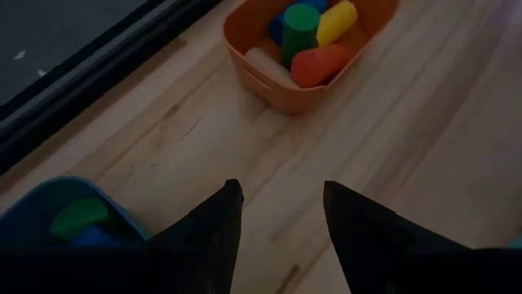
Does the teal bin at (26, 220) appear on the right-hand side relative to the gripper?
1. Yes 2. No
2
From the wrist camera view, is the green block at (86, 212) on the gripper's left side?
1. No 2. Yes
2
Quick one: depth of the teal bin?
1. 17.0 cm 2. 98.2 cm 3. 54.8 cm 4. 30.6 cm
1
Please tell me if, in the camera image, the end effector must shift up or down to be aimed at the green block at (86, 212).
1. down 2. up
1
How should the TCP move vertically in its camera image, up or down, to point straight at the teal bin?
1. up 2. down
2
